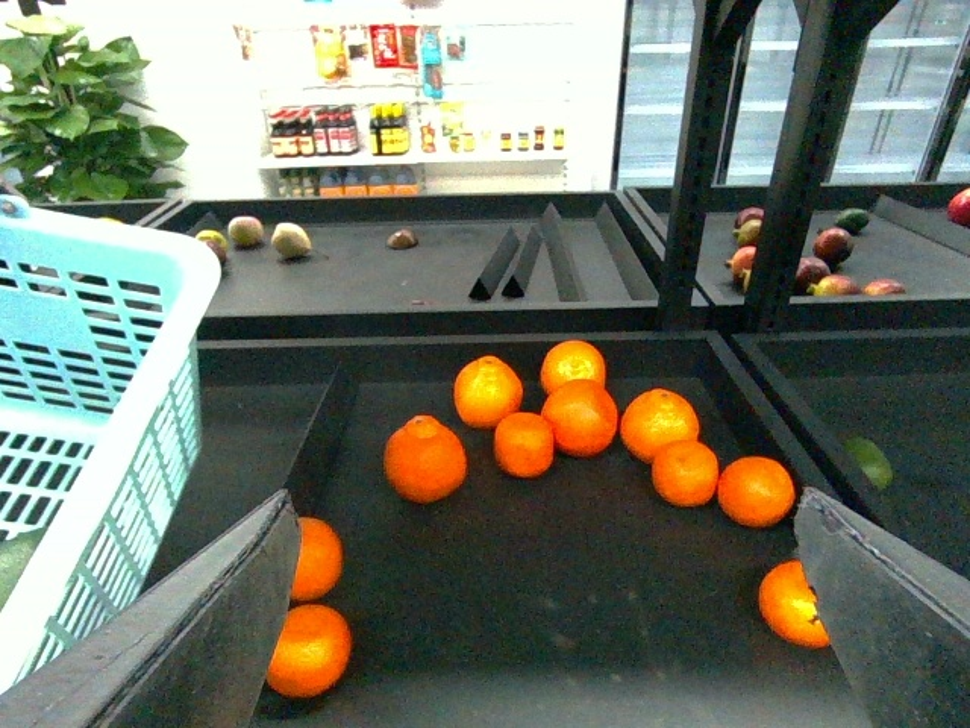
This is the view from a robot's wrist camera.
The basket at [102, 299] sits 40.8 centimetres from the gripper's fingertips.
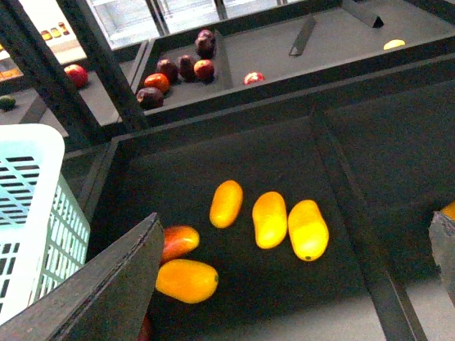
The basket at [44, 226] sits 25.5 centimetres from the gripper's fingertips.
